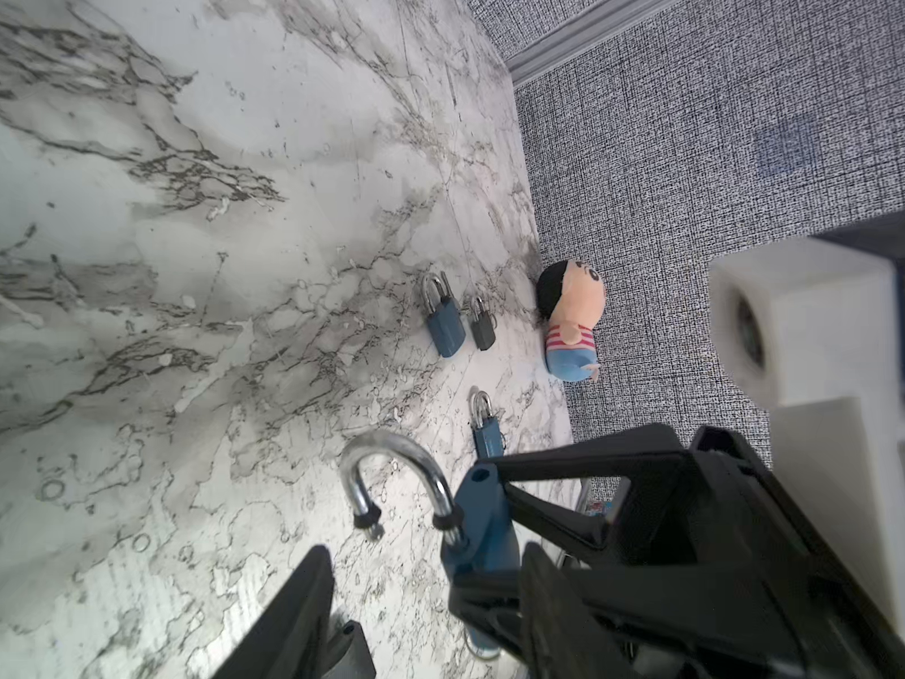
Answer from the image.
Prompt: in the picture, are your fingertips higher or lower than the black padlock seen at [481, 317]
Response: Lower

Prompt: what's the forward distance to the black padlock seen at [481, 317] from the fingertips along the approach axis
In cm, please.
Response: 29.1 centimetres

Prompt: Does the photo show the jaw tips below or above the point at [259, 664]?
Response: Above

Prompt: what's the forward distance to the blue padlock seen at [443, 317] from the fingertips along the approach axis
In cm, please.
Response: 22.0 centimetres

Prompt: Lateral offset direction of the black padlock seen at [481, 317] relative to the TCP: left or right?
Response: Right

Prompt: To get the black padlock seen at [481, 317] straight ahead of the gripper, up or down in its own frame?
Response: Down

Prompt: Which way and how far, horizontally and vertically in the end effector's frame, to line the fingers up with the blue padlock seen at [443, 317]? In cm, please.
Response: Right: 1.9 centimetres, down: 2.8 centimetres

